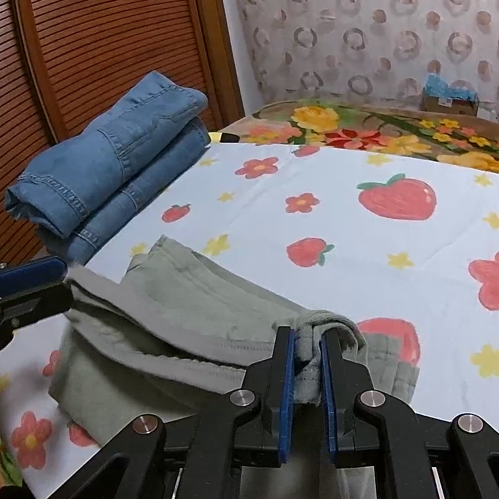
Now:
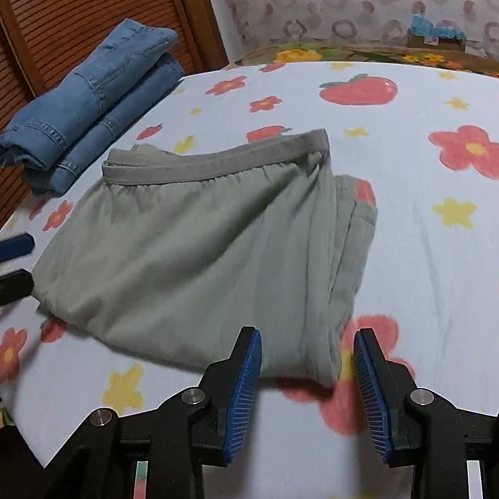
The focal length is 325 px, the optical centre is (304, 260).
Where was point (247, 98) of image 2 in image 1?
[282, 191]
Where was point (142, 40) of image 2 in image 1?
[171, 102]
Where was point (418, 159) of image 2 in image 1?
[458, 295]
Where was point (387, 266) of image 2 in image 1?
hidden
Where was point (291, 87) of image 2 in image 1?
[328, 183]
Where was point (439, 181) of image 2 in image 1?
[478, 323]
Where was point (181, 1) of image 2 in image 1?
[205, 43]
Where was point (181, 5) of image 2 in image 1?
[204, 48]
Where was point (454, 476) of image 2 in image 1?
on the gripper
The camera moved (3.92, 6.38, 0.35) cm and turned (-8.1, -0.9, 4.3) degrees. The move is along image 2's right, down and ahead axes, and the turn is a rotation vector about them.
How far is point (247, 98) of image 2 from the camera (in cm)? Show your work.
In image 1: (282, 191)
Lens distortion: too large to triangulate
Depth ~ 34.4 cm
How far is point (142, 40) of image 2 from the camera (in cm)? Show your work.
In image 1: (171, 102)
Lens distortion: too large to triangulate
Depth ~ 34.2 cm
